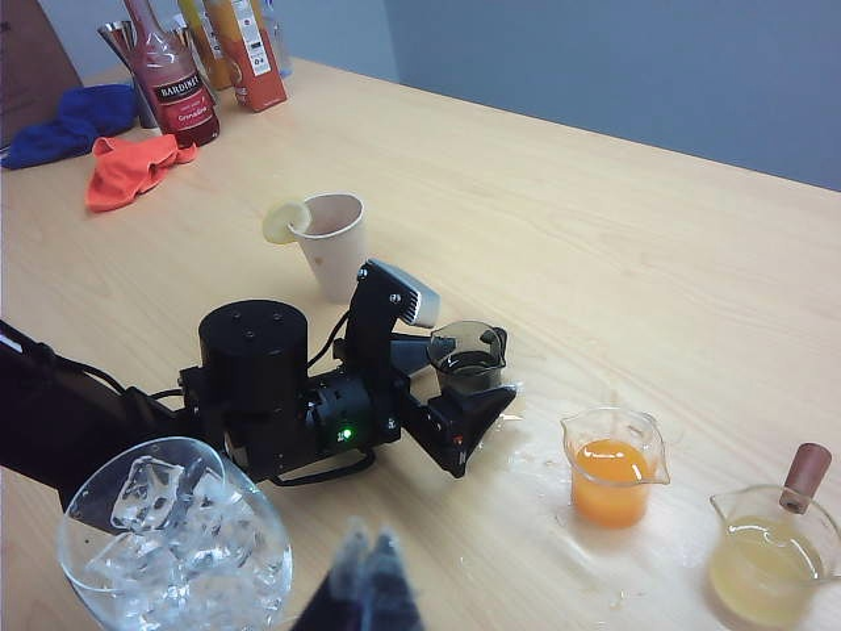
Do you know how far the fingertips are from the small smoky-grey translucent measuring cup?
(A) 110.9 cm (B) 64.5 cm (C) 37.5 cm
C

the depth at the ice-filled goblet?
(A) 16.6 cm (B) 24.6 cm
B

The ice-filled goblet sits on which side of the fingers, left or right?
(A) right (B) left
B

